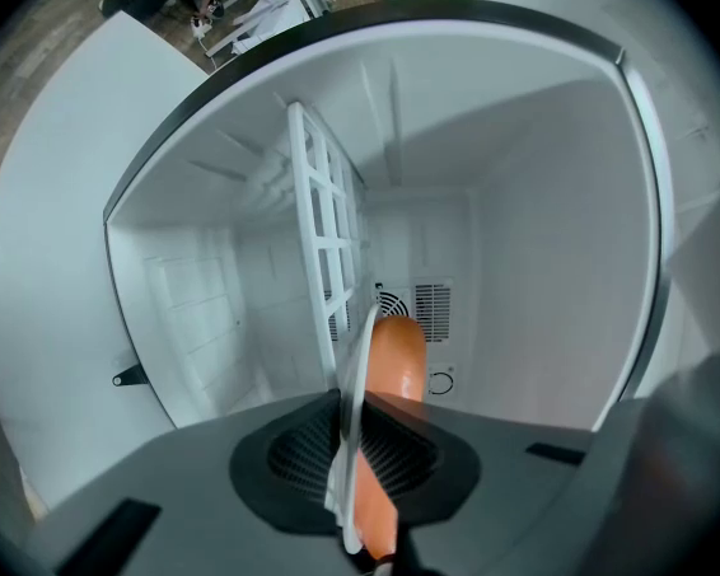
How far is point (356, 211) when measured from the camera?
6.93 inches

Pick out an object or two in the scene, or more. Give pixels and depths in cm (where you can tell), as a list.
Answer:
- plate (351, 472)
- sausage (397, 359): 12.8 cm

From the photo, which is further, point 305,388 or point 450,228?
point 305,388

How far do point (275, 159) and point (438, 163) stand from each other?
14.5 centimetres

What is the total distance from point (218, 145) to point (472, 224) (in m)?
0.282

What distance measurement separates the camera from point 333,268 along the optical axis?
0.116 metres

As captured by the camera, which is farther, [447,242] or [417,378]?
[447,242]

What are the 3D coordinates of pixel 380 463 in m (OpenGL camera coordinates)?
(0.012, -0.091, -0.078)

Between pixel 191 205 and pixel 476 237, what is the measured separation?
34.5cm

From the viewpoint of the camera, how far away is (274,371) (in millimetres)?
356

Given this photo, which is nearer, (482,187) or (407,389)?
(407,389)

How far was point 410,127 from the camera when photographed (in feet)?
0.344

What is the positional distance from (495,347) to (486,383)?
0.055 m

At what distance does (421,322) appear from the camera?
0.278 meters

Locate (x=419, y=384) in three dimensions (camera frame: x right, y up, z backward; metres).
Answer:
(0.044, -0.070, -0.129)

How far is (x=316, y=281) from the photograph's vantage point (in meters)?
0.089

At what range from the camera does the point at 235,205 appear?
0.642 ft

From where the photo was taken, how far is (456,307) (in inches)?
10.45
